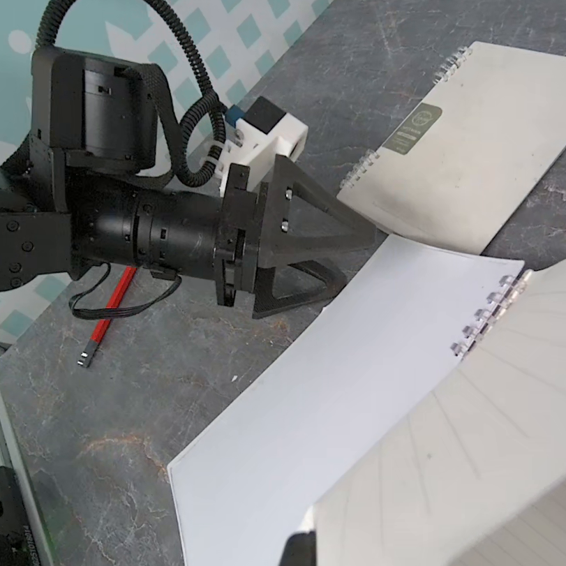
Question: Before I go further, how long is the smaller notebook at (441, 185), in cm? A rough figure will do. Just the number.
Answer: 22

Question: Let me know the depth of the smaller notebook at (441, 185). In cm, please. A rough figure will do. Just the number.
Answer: 42

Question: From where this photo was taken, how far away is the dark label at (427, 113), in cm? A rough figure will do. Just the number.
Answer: 47

